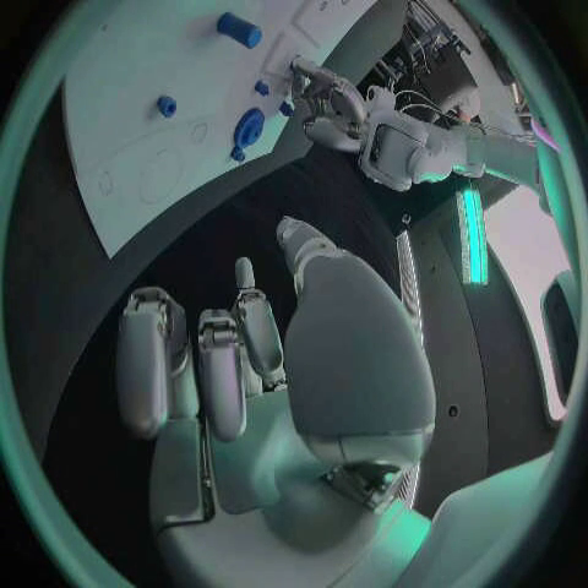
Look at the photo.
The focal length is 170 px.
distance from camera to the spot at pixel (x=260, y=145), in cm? 30.6
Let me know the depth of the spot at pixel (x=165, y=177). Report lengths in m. 0.153
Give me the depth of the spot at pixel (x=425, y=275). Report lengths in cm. 165.5
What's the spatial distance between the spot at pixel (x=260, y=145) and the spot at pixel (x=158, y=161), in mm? 245
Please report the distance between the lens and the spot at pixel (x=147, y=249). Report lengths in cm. 22.1
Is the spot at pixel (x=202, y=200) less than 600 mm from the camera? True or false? True
